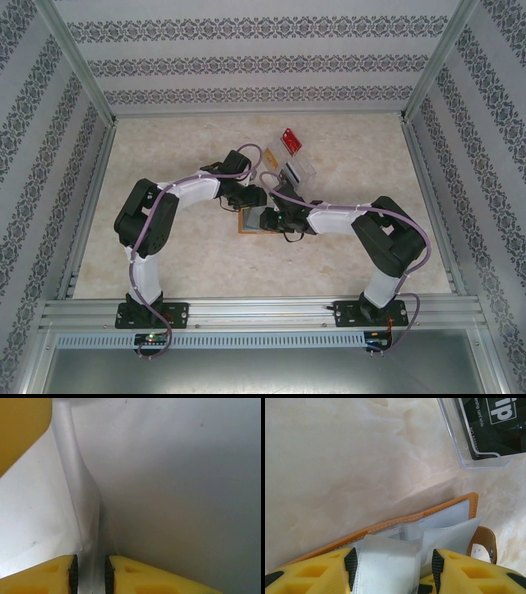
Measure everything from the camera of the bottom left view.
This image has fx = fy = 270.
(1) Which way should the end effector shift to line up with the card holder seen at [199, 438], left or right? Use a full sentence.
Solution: To line up with the card holder seen at [199, 438], the gripper must shift right.
